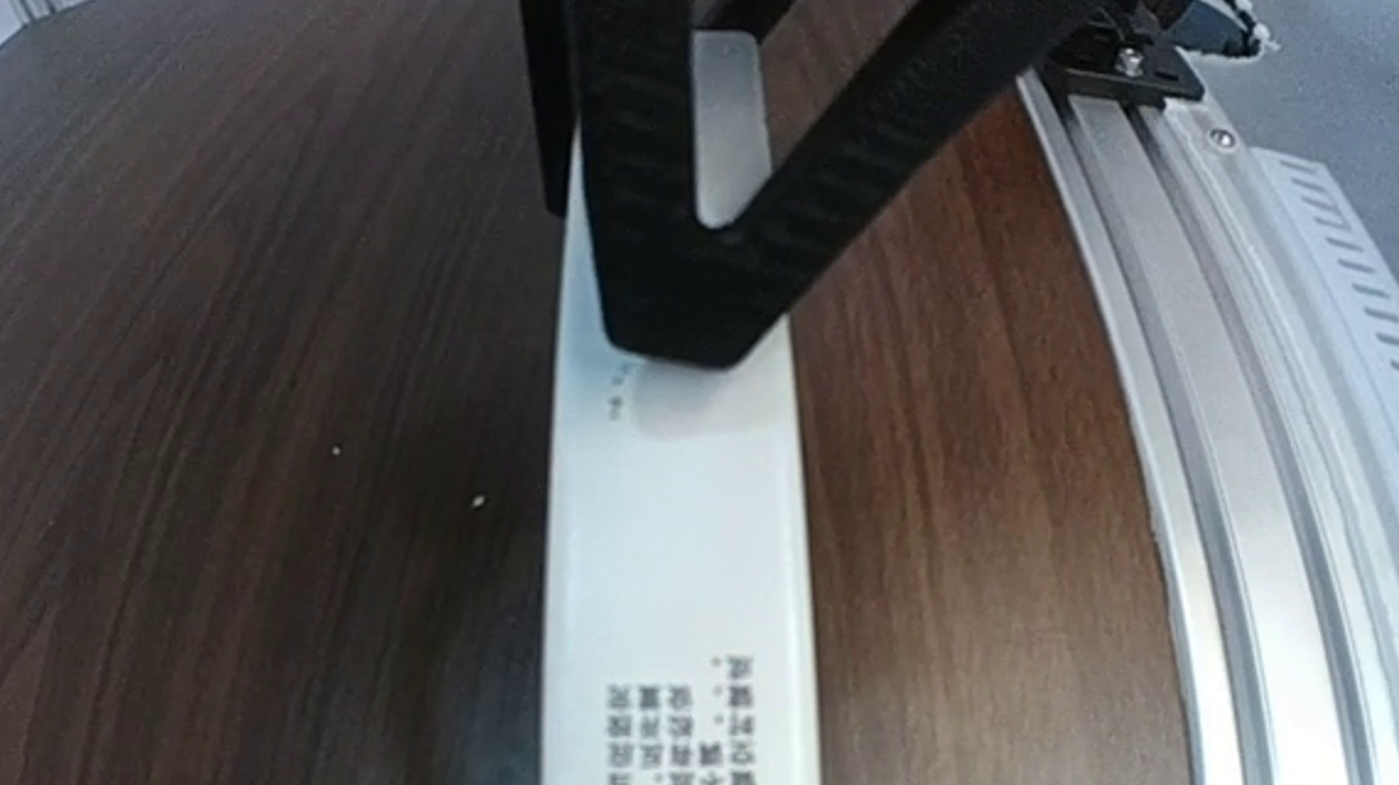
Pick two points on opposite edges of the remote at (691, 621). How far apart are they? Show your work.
True span ≈ 2.7 cm
Endpoints: (548, 621), (808, 621)
Span in pixels = 808 - 548 = 260 px
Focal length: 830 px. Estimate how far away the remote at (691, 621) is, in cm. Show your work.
Distance from the camera = focal length * true span / span in pixels = 830 * 2.7 / 260 = 8.6 cm
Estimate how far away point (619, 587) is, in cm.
8.6
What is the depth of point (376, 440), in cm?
19.3
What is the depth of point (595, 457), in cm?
9.1
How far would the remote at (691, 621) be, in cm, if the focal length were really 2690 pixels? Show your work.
Distance from the camera = focal length * true span / span in pixels = 2690 * 2.7 / 260 = 27.9 cm
